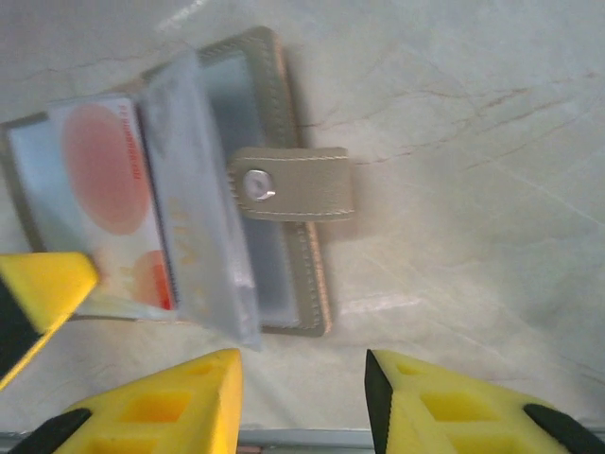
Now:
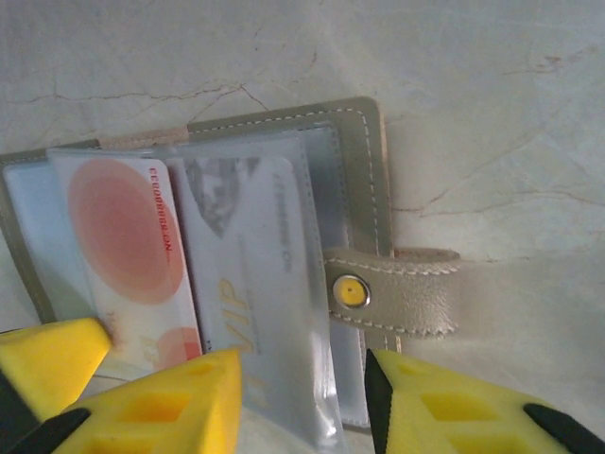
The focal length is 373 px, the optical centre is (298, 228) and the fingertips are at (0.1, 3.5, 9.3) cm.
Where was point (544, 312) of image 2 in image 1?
[427, 201]
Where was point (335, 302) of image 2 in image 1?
[248, 198]
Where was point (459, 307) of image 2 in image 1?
[350, 195]
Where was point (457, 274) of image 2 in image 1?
[344, 163]
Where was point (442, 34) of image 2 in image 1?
out of view
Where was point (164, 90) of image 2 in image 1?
[126, 52]
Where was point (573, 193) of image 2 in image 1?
[434, 90]
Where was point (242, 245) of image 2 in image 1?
[176, 160]
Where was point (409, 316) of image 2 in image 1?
[306, 200]
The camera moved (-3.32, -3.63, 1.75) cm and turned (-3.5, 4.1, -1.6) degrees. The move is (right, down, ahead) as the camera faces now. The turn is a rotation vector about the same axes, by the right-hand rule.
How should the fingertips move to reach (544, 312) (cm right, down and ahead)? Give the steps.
Match in image 1: (427, 201)
Lens distortion: small
Corrected for the turn = (427, 201) rotated by (3.5, -4.1, 1.6) degrees = (399, 182)
Disparity in x = 399 - 544 = -145 px
Pixels from centre = 399 - 298 = 101 px
Depth = (focal length × move right - pixels from centre × move ahead) / disparity = (373 × (-3.32) - 101 × 1.75) / (-145) = (-1238.36 - 176.75) / (-145) = -1415.11 / (-145) = 9.8 cm
Right of the camera = (x - centre x) × depth / focal length = (544 - 298) × 9.8 / 373 = 6.5 cm
Down from the camera = (y - centre y) × depth / focal length = (312 - 228) × 9.8 / 373 = 2.2 cm
From the fingertips = (right, down, depth) - fingertips = (6.5, 2.2, 9.8) - (0.1, 3.5, 9.3) = (6.4, -1.3, 0.5) cm
Would the fingertips close on that exact spot? no
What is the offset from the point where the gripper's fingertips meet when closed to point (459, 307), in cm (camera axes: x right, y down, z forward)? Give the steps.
Match in image 1: (350, 195)
Lens distortion: small
Corrected for the turn = (350, 195) rotated by (3.5, -4.1, 1.6) degrees = (324, 173)
Disparity in x = 324 - 459 = -135 px
Pixels from centre = 324 - 298 = 26 px
Depth = (focal length × move right - pixels from centre × move ahead) / disparity = (373 × (-3.32) - 26 × 1.75) / (-135) = (-1238.36 - 45.5) / (-135) = -1283.86 / (-135) = 9.5 cm
Right of the camera = (x - centre x) × depth / focal length = (459 - 298) × 9.5 / 373 = 4.1 cm
Down from the camera = (y - centre y) × depth / focal length = (307 - 228) × 9.5 / 373 = 2.0 cm
From the fingertips = (right, down, depth) - fingertips = (4.1, 2.0, 9.5) - (0.1, 3.5, 9.3) = (4.0, -1.5, 0.2) cm
Would the fingertips close on that exact spot? maybe
